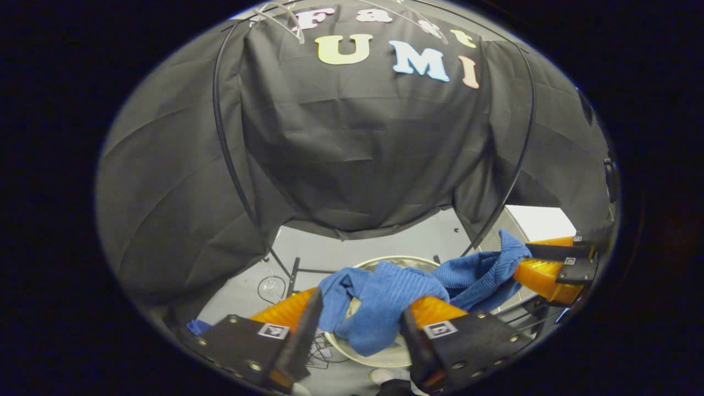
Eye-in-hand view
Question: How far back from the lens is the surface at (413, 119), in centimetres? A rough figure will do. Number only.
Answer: 73

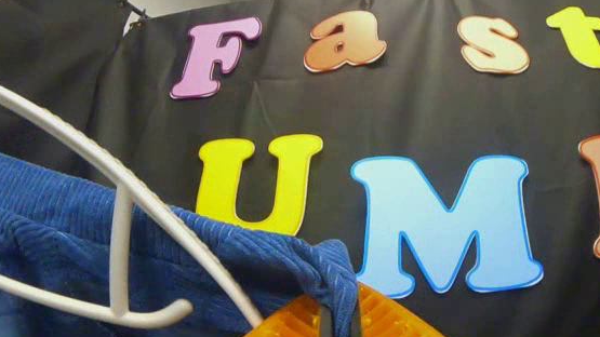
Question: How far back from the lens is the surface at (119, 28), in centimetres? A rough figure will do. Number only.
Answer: 115

